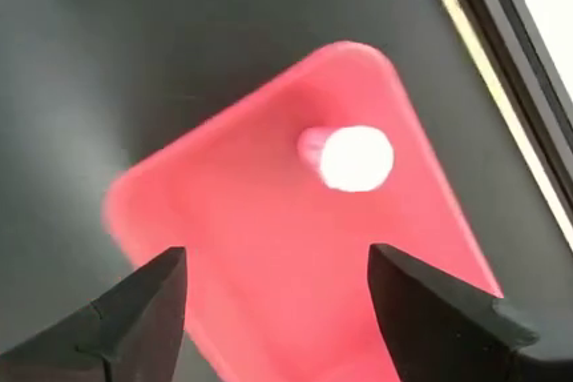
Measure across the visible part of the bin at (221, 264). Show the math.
Physical size ~ 13.1 cm
Opposite edges: (199, 350), (451, 190)
Size in the image = sqrt((451 - 199)**2 + (350 - 190)**2) = 299 px
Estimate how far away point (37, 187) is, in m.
0.229
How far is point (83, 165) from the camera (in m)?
0.229
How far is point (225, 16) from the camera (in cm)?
22.2
